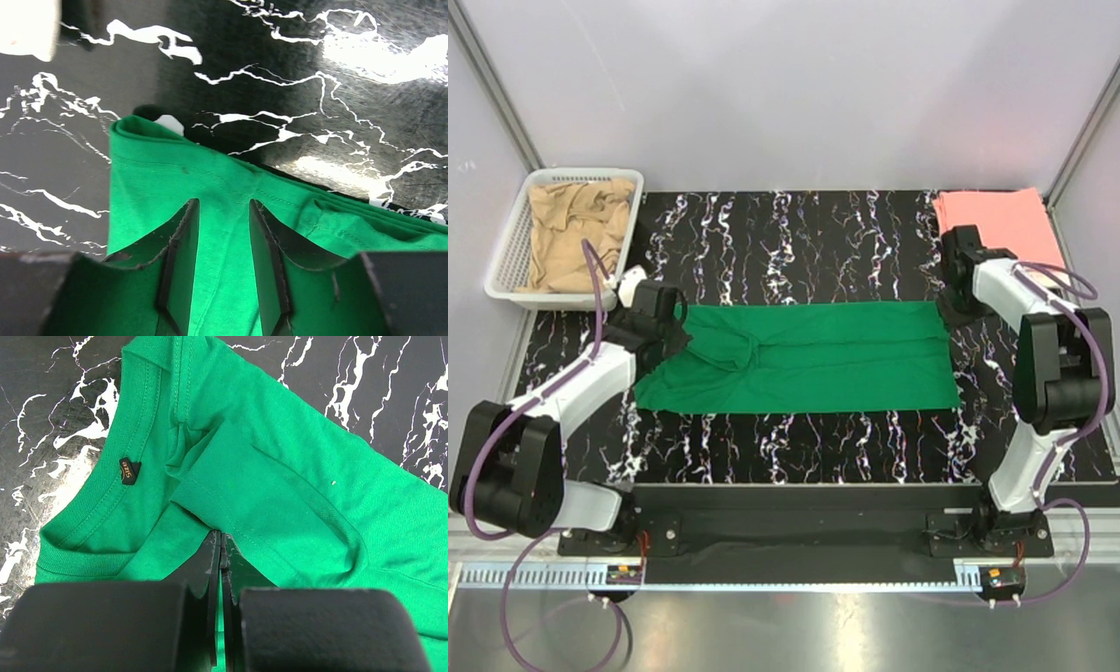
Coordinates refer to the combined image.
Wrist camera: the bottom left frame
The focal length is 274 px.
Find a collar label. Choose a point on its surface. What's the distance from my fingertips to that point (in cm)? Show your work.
Where the fingertips would meet: at (221, 542), depth ≈ 14.9 cm
Collar label: at (129, 469), depth ≈ 18.3 cm
Forward = object depth - fingertip depth = 18.3 - 14.9 = 3.4 cm
Right of the fingertips ≈ -6.3 cm
Down from the fingertips ≈ -4.4 cm
Straight-line distance = √(forward² + right² + down²) = √(3.4² + (-6.3)² + (-4.4)²) = 8.4 cm
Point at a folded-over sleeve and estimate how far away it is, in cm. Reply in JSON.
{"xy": [281, 462], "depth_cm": 21.6}
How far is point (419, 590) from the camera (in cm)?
28.1
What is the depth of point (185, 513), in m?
0.20
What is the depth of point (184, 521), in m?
0.20
